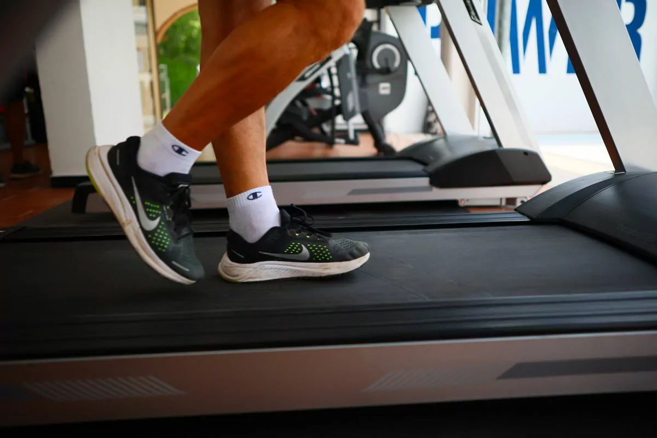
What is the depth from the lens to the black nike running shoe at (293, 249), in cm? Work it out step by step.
Edge pixels: (219, 262), (369, 250)
Physical size across the view ≈ 32.6 cm
Size in pixels = √((369 − 219)² + (262 − 250)²) = 150 px
Focal length ≈ 510 px
Depth = focal length × physical size ÷ size in pixels = 510 × 32.6 ÷ 150 = 110.8 cm
